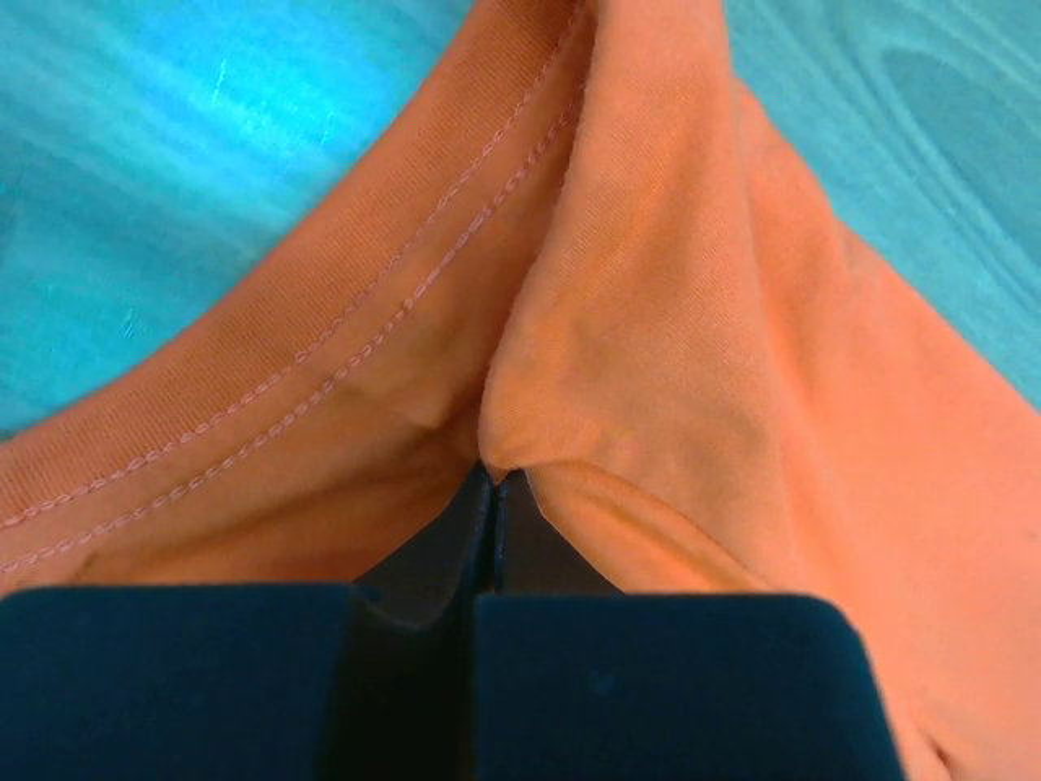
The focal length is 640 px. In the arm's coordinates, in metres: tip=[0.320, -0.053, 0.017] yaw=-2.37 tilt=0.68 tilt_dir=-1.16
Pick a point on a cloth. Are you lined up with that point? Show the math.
Cloth: at (579, 277)
Spot straight below the gripper: (497, 478)
Gap right in the picture ~ 0.015 m
Gap up in the picture ~ 0.047 m
Picture right, in the arm's axes = (cos(yaw), sin(yaw)) = (cos(-2.37), sin(-2.37)) = (-0.717, -0.697)
Picture up, in the arm's axes = (-sin(yaw), cos(yaw)) = (0.697, -0.717)
Move = gap right * picture right + gap up * picture up = 0.015 * (-0.717, -0.697) + 0.047 * (0.697, -0.717) = (0.022, -0.044) m
Goal = tip + move = (0.320, -0.053) + (0.022, -0.044) = (0.342, -0.097) m
Length of the move = sqrt(0.022**2 + (-0.044)**2) = 0.049 m
Lined up (within 0.02 m)? 0.049 >= 0.02, so no
